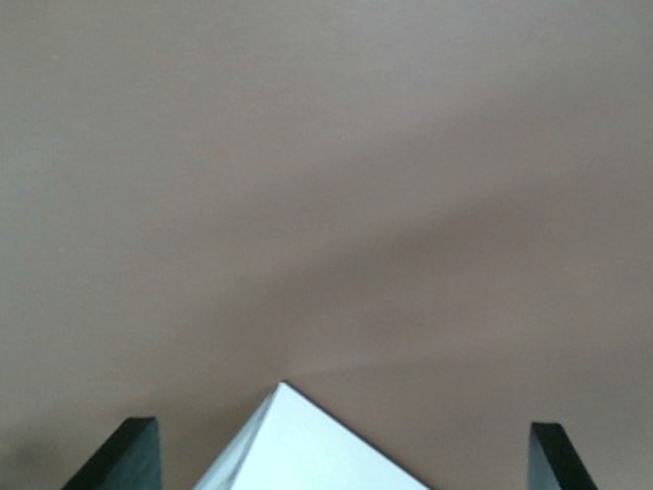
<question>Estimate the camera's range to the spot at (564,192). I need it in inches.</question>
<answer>19.2 in.</answer>
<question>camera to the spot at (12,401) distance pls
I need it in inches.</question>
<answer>25.4 in.</answer>
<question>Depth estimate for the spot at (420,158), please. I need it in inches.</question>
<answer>19.7 in.</answer>
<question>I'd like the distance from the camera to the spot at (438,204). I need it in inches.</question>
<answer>20.0 in.</answer>
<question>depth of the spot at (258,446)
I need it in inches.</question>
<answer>19.4 in.</answer>
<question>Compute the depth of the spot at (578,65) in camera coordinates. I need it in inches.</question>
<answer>17.9 in.</answer>
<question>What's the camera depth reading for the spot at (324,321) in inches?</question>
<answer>22.1 in.</answer>
